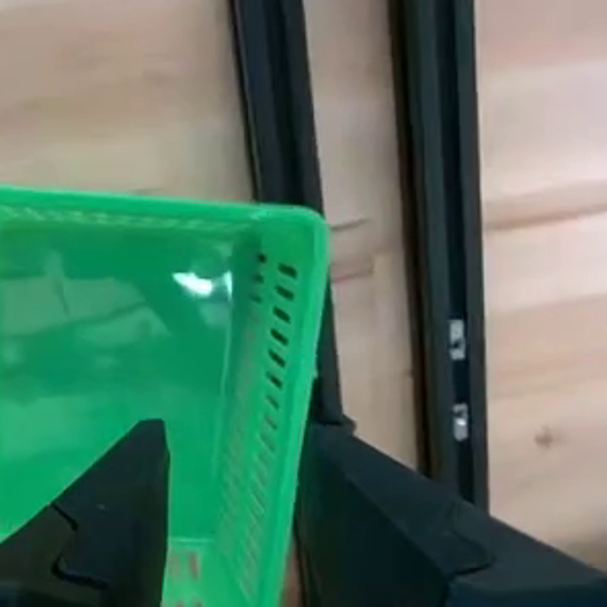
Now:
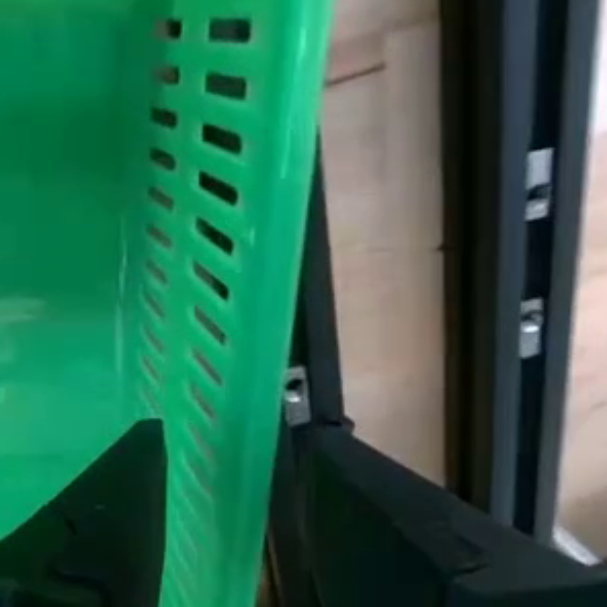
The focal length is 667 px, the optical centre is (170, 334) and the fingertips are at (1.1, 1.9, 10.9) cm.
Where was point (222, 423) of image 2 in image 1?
[277, 453]
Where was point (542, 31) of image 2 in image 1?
[453, 258]
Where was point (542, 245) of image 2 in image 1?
[462, 373]
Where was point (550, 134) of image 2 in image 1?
[462, 311]
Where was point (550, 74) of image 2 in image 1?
[459, 280]
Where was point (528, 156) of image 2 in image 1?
[449, 323]
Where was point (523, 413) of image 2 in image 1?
[460, 477]
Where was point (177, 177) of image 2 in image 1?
[260, 328]
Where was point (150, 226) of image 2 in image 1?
[243, 352]
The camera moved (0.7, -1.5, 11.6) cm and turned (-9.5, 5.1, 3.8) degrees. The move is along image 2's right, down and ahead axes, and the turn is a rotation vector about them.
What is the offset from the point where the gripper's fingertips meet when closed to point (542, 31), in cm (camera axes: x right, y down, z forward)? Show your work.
In image 1: (453, 258)
Lens distortion: small
Without the rotation = (453, 258) rotated by (9.5, -5.1, -3.8) degrees = (385, 130)
Disparity in x = 385 - 542 = -157 px
Pixels from centre = 385 - 170 = 215 px
Depth = (focal length × move right - pixels from centre × move ahead) / disparity = (667 × 0.7 - 215 × 11.6) / (-157) = (466.9 - 2494) / (-157) = -2027.1 / (-157) = 12.9 cm
Right of the camera = (x - centre x) × depth / focal length = (542 - 170) × 12.9 / 667 = 7.2 cm
Down from the camera = (y - centre y) × depth / focal length = (31 - 334) × 12.9 / 667 = -5.9 cm
From the fingertips = (right, down, depth) - fingertips = (7.2, -5.9, 12.9) - (1.1, 1.9, 10.9) = (6.1, -7.8, 2.0) cm
Between the fingers? no
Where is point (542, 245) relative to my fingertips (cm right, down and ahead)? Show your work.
In image 1: (462, 373)
Lens distortion: small
Without the rotation = (462, 373) rotated by (9.5, -5.1, -3.8) degrees = (393, 246)
Disparity in x = 393 - 542 = -149 px
Pixels from centre = 393 - 170 = 223 px
Depth = (focal length × move right - pixels from centre × move ahead) / disparity = (667 × 0.7 - 223 × 11.6) / (-149) = (466.9 - 2586.8) / (-149) = -2119.9 / (-149) = 14.2 cm
Right of the camera = (x - centre x) × depth / focal length = (542 - 170) × 14.2 / 667 = 7.9 cm
Down from the camera = (y - centre y) × depth / focal length = (245 - 334) × 14.2 / 667 = -1.9 cm
From the fingertips = (right, down, depth) - fingertips = (7.9, -1.9, 14.2) - (1.1, 1.9, 10.9) = (6.8, -3.8, 3.3) cm
Between the fingers? no
